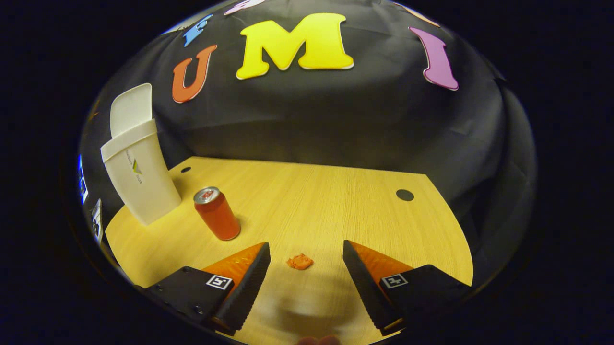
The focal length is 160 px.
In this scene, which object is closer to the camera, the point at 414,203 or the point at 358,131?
the point at 414,203

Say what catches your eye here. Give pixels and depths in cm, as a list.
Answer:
- small orange crumpled paper (300, 261): 22.4 cm
- light wood-grain worktop (312, 191): 41.9 cm

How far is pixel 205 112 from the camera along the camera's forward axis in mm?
447

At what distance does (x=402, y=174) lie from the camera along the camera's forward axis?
0.490m

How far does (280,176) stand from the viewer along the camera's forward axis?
0.490 meters

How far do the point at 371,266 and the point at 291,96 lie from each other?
1.505ft

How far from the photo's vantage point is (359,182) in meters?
0.452

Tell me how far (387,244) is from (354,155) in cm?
33.3

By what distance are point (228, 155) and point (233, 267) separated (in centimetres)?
59.7

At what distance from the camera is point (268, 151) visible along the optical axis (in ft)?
1.750

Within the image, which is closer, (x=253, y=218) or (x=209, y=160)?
(x=253, y=218)

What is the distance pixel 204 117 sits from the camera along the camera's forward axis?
459 millimetres

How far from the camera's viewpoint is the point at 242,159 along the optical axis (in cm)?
59.2

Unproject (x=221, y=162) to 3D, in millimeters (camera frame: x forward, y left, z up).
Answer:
(580, 368, 75)

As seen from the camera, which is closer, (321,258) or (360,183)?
(321,258)

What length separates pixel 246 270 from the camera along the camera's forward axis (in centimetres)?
9.0

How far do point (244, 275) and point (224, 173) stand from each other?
1.667 ft

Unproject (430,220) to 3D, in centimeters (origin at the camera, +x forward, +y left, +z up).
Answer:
(28.7, -31.0, -12.1)
